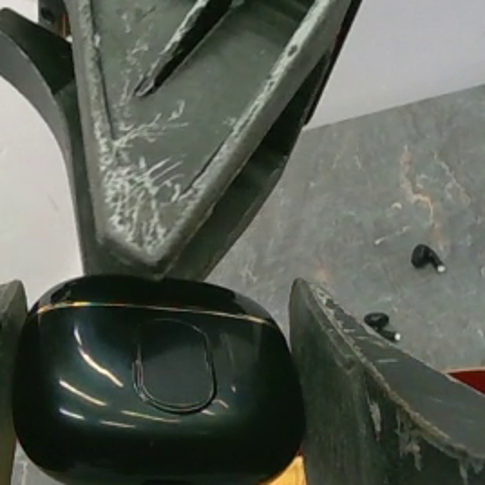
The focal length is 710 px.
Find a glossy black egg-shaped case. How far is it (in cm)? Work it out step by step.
Location: (156, 389)
Edges: (15, 382), (299, 391)
Size in the image = sqrt((299 - 15)**2 + (391 - 382)**2) = 284 px
True size ~ 5.1 cm
Distance = focal length * true size / size in the image = 710 * 5.1 / 284 = 12.7 cm
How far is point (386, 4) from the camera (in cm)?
75.4
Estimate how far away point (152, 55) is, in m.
0.144
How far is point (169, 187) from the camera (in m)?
0.126
